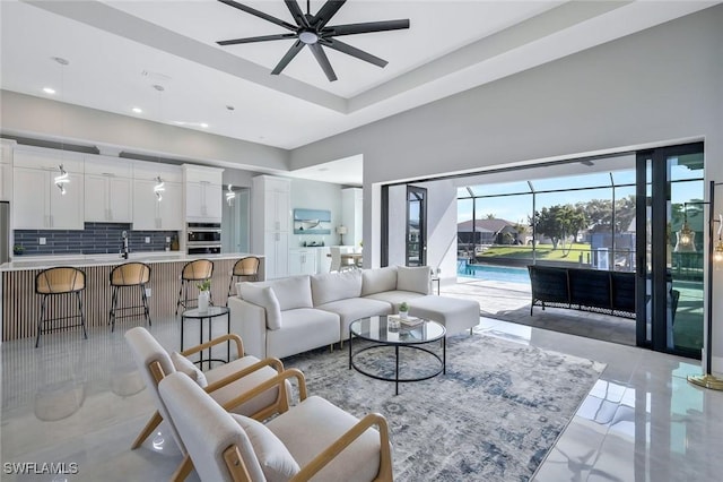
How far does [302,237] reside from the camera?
374 inches

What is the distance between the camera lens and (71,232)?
6.17 meters

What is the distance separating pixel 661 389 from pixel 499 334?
1.72m

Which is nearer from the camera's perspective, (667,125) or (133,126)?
(667,125)

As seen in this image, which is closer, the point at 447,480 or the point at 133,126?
the point at 447,480

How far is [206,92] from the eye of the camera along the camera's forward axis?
4.98 m

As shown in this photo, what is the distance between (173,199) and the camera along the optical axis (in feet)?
23.0

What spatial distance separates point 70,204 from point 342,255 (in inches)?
221

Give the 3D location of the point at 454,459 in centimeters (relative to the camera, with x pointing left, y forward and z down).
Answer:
(-56, 198, 130)

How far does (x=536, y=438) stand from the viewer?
2189 mm

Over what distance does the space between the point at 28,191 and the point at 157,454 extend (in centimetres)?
578

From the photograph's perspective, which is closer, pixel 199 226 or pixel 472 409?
pixel 472 409

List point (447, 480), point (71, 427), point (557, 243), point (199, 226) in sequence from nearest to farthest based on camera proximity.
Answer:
point (447, 480) < point (71, 427) < point (199, 226) < point (557, 243)

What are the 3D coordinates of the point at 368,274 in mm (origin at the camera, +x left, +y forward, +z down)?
(-109, 4926, 494)

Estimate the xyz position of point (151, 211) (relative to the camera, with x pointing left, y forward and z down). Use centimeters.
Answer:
(425, 675, -61)

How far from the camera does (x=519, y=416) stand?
244 centimetres

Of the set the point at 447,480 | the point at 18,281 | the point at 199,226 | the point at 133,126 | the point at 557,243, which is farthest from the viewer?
the point at 557,243

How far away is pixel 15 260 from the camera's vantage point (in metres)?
5.33

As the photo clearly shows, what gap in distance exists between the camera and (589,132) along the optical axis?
3.92 m

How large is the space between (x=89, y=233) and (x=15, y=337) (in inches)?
111

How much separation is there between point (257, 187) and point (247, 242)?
5.21 feet

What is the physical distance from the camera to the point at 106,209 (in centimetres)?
621

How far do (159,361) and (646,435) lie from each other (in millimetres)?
3035
